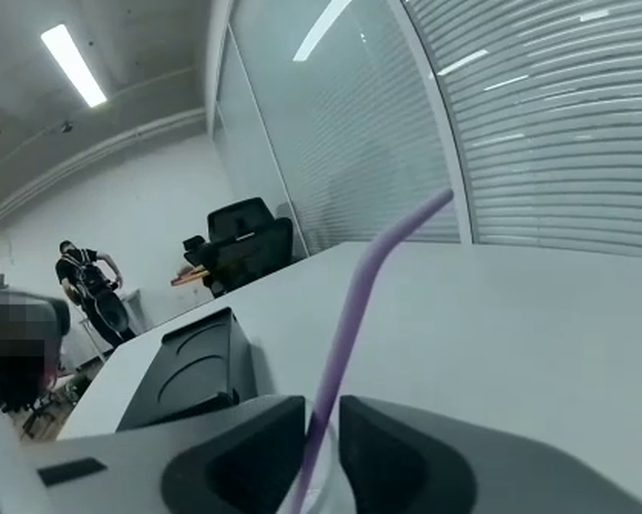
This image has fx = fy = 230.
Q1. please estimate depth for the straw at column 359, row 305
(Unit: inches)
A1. 3.8 inches

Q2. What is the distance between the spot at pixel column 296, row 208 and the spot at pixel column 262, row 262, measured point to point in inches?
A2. 16.1 inches

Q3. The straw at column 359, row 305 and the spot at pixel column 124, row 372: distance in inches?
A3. 25.4 inches

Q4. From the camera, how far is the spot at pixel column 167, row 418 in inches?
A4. 6.0 inches

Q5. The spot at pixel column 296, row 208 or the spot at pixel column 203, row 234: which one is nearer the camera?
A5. the spot at pixel column 296, row 208

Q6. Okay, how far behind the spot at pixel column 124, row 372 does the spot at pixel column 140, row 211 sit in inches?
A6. 92.2 inches

